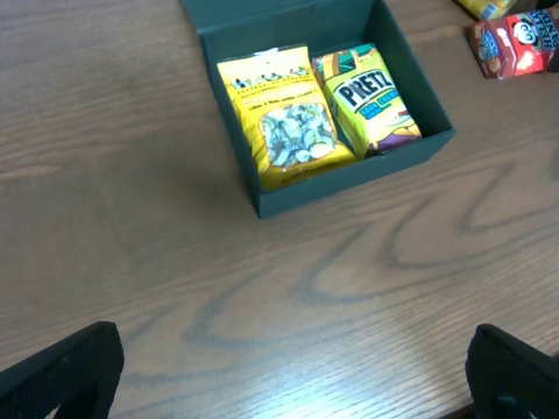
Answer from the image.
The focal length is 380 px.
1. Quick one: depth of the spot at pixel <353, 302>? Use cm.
The spot at pixel <353, 302> is at a depth of 38.4 cm.
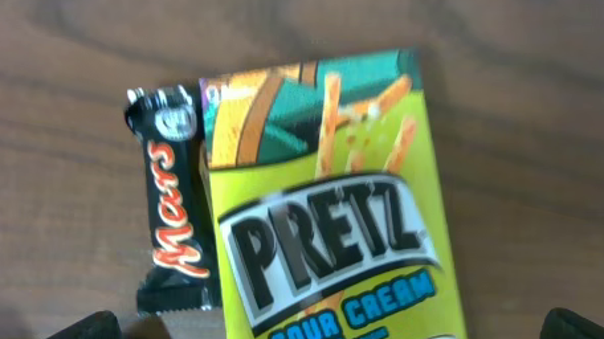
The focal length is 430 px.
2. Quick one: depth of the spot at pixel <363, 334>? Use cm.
The spot at pixel <363, 334> is at a depth of 12.5 cm.
